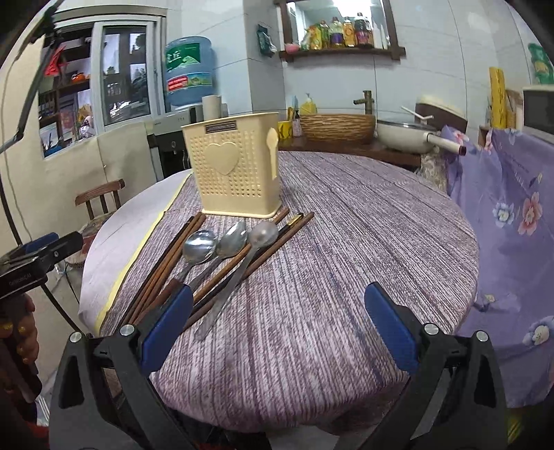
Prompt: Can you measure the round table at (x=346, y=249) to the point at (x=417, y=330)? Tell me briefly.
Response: They're about 17.5 cm apart.

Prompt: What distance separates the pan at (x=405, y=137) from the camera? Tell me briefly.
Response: Around 65.9 cm.

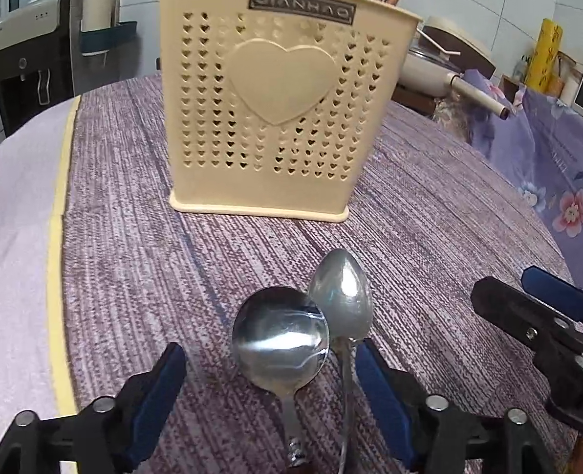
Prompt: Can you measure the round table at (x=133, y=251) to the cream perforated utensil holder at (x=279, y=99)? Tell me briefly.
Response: They're about 12.3 cm apart.

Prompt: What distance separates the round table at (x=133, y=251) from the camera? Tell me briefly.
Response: Around 16.4 cm.

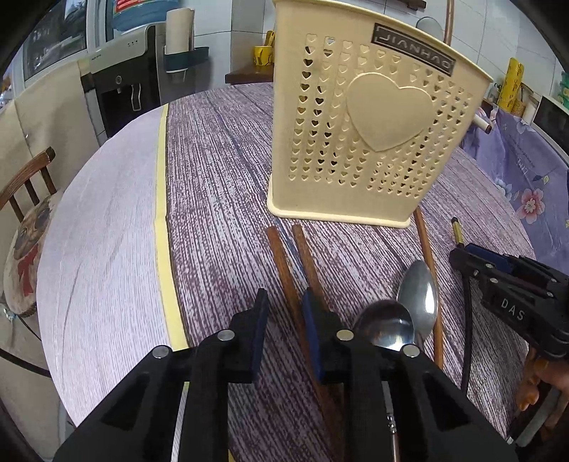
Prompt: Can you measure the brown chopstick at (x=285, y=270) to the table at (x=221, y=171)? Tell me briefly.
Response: They're about 12.5 cm apart.

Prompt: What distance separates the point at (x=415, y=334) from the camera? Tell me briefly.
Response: Around 11.1 cm.

